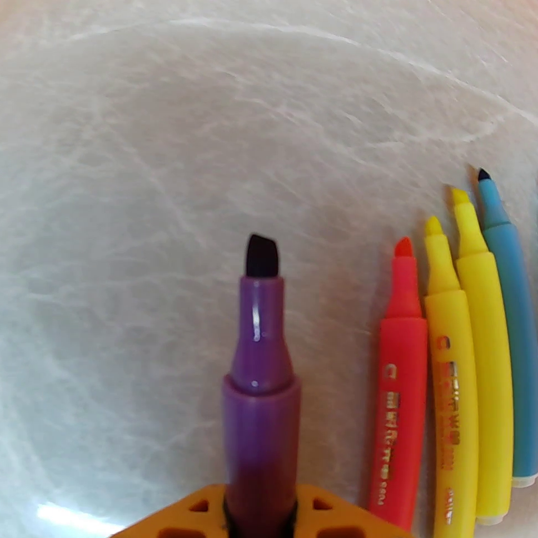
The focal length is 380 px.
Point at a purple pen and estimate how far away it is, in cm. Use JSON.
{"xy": [261, 386], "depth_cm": 6.2}
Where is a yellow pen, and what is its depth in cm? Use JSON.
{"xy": [446, 303], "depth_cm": 10.3}
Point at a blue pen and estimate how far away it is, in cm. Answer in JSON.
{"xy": [501, 234], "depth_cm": 10.7}
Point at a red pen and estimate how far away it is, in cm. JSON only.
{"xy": [404, 330], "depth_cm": 10.2}
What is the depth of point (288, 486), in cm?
6.7
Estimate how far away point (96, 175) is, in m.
0.121
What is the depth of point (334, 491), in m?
0.108
